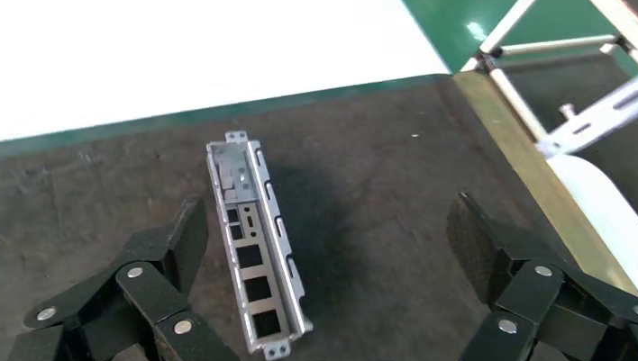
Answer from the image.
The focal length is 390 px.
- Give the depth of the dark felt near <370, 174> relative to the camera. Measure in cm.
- Roughly 31.7 cm from the viewpoint.
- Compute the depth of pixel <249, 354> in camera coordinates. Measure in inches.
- It's roughly 9.0 in from the lens.
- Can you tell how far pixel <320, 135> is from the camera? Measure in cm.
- Its depth is about 31.8 cm.
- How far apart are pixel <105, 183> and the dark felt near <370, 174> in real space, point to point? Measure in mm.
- Roughly 192 mm.
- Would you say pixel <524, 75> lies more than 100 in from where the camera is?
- no
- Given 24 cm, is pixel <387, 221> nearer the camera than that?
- no
